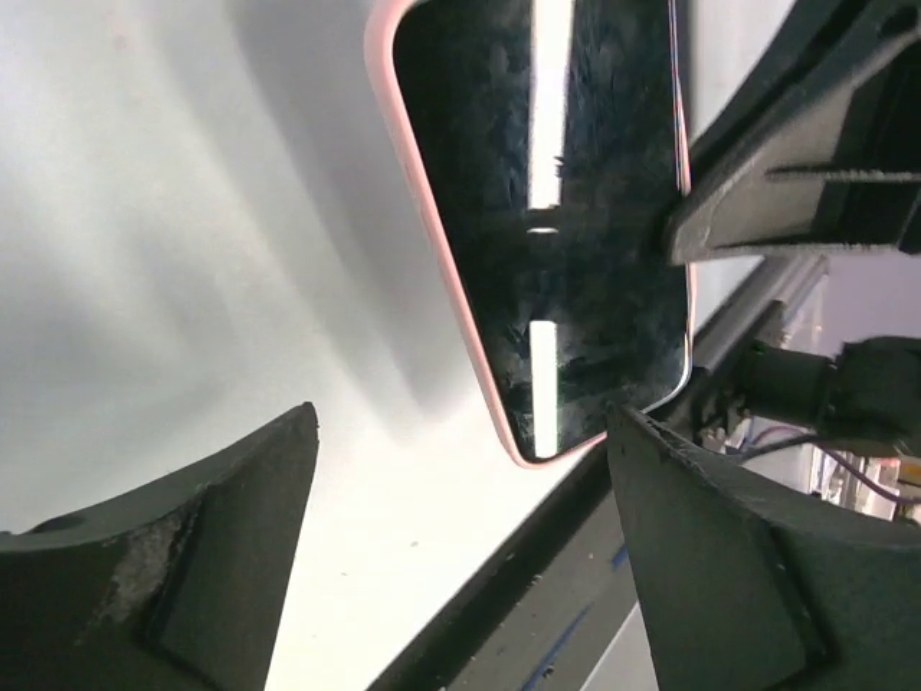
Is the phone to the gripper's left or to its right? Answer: right
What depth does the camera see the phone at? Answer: ~13.5 cm
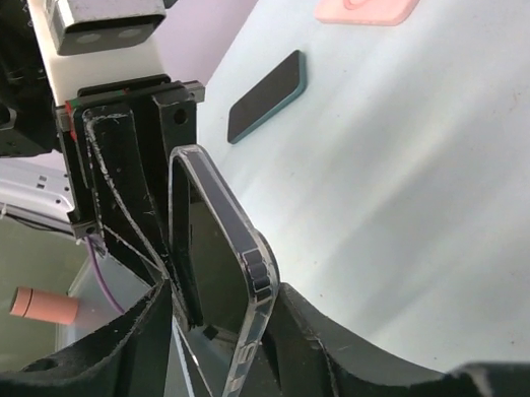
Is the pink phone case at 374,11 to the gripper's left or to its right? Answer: right
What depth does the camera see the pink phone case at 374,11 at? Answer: ~40.6 cm
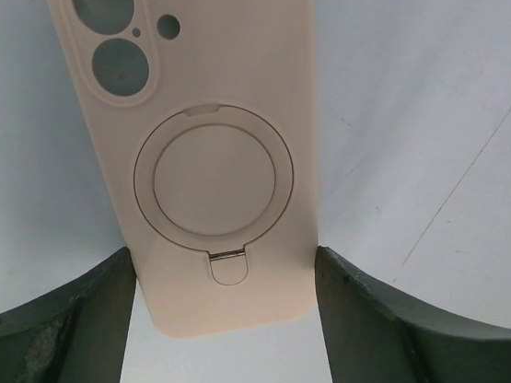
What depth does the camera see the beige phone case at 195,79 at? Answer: ~11.4 cm
